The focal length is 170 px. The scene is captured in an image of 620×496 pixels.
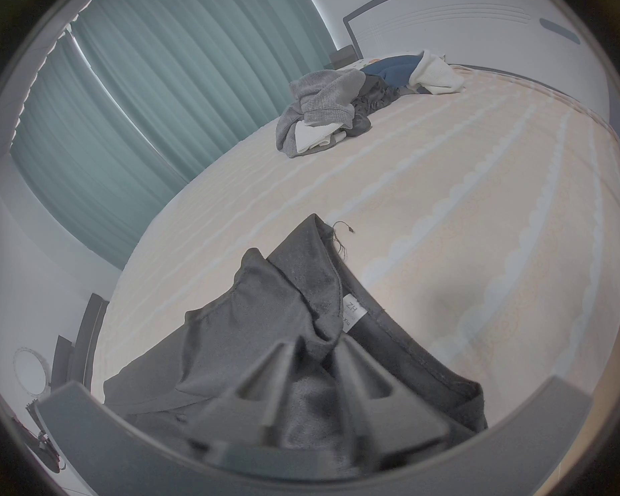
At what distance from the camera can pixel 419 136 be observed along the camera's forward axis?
202 millimetres

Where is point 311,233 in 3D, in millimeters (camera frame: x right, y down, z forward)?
(2, -14, 167)

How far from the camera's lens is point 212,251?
0.263 metres

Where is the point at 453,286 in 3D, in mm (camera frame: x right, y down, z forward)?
(98, 27, 95)

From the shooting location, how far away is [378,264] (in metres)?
0.132

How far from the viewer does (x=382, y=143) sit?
0.230m

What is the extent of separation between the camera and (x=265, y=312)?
15.7cm

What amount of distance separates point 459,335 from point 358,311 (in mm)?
69

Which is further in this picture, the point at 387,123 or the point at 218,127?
the point at 218,127

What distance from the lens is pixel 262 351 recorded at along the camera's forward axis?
133 millimetres

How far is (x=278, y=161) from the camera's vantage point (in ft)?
1.182

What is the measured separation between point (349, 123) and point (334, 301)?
0.286 metres

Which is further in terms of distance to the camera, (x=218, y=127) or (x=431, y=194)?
(x=218, y=127)

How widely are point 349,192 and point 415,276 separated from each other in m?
0.122

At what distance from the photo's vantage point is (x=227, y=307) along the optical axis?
0.607 ft

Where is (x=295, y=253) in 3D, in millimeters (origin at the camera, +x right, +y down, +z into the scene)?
(-14, 5, 169)

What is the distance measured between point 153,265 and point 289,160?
482mm

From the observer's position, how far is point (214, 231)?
11.98 inches

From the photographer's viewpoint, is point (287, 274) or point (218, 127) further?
point (218, 127)

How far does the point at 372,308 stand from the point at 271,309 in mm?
91

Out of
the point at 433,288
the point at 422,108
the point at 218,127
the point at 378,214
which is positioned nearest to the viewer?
the point at 433,288

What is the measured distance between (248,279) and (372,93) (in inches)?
18.24

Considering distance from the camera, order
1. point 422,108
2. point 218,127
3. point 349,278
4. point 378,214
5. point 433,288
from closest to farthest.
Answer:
point 433,288 → point 349,278 → point 378,214 → point 422,108 → point 218,127
